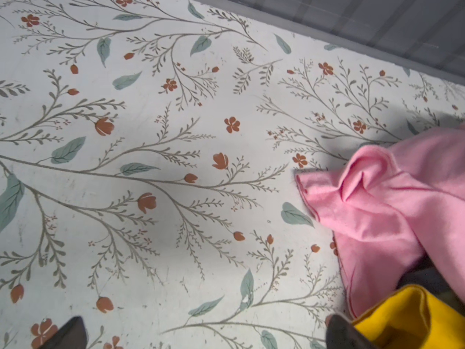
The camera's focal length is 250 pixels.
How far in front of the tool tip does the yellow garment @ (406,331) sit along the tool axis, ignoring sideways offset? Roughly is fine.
0.05 m
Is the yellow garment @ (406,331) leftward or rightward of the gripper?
Right
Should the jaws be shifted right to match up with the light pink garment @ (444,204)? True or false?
True
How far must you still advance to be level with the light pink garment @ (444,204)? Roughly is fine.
0.08 m
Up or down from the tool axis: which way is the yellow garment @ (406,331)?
Down
